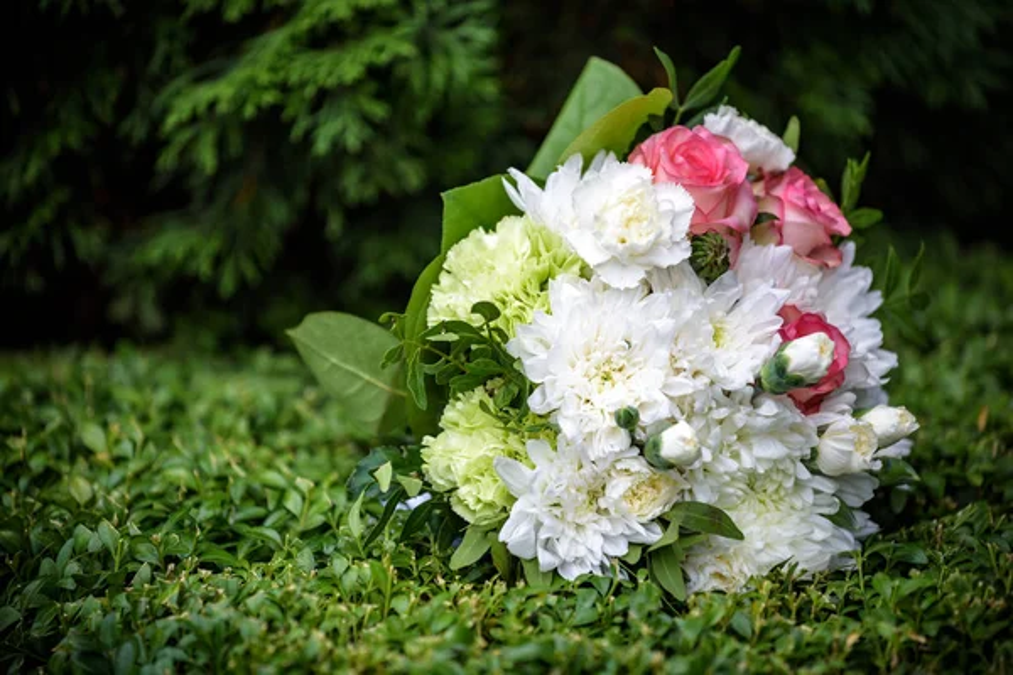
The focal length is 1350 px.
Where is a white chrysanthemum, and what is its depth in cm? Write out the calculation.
Pixel: (760, 491)
Edge pixels: (743, 388), (774, 566)
Apparent size = √((774 - 743)² + (566 - 388)²) = 181 px
Physical size ≈ 8.2 cm
Distance from the camera = focal length × physical size / apparent size = 1350 × 8.2 / 181 = 61.2 cm
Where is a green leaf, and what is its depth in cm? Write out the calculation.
Pixel: (414, 358)
Edge pixels: (419, 437), (436, 257)
Apparent size = √((436 - 419)² + (437 - 257)²) = 181 px
Physical size ≈ 8.7 cm
Distance from the camera = focal length × physical size / apparent size = 1350 × 8.7 / 181 = 64.9 cm
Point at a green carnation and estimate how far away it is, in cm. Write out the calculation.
Pixel: (502, 274)
Edge pixels: (429, 304), (568, 247)
Apparent size = √((568 - 429)² + (304 - 247)²) = 150 px
Physical size ≈ 6.9 cm
Distance from the camera = focal length × physical size / apparent size = 1350 × 6.9 / 150 = 62.1 cm
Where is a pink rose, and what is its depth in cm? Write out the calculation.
Pixel: (703, 178)
Edge pixels: (655, 134), (752, 225)
Apparent size = √((752 - 655)² + (225 - 134)²) = 133 px
Physical size ≈ 6.1 cm
Distance from the camera = focal length × physical size / apparent size = 1350 × 6.1 / 133 = 61.9 cm
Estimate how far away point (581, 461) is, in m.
0.602
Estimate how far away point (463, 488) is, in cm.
61.3
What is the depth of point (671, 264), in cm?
59.7
